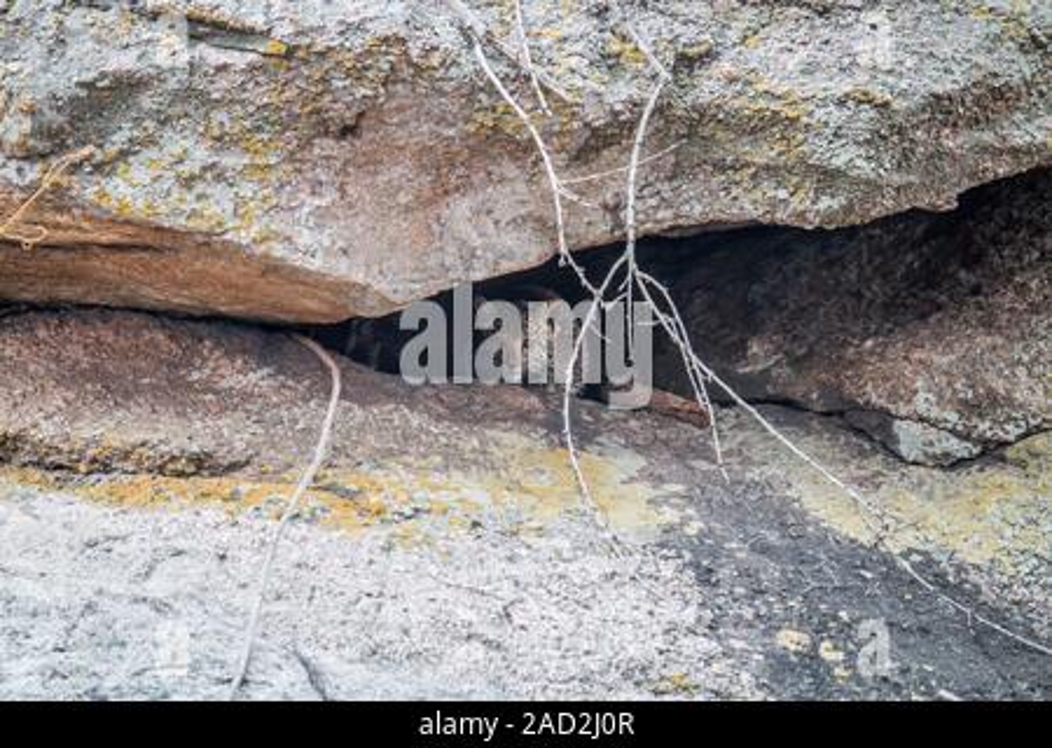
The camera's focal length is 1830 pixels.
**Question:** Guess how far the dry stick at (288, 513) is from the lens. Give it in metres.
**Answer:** 3.5 meters.

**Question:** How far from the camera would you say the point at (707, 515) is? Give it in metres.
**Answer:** 3.7 meters.

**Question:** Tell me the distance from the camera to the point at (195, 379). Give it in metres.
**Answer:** 3.8 meters.

